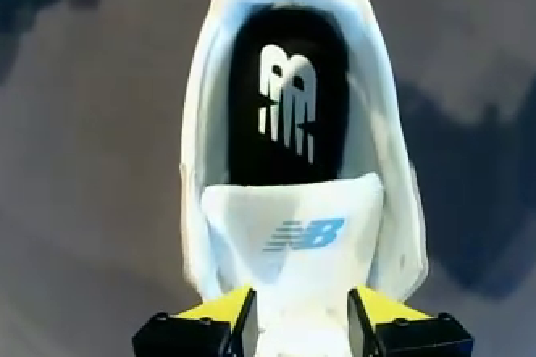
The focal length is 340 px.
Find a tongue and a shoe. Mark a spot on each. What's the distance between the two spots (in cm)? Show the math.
Tongue: pixel (299, 243), depth ≈ 11.7 cm
Shoe: pixel (302, 209), depth ≈ 11.4 cm
Difference across the image ≈ 1.2 cm
Depth difference = 11.7 − 11.4 = 0.3 cm
Total distance = √(difference across the image² + depth difference²) = √(1.2² + 0.3²) = 1.2 cm
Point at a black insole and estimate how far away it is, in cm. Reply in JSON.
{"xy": [288, 79], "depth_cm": 16.7}
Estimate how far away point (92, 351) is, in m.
0.238
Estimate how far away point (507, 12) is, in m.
0.202
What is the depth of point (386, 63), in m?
0.121
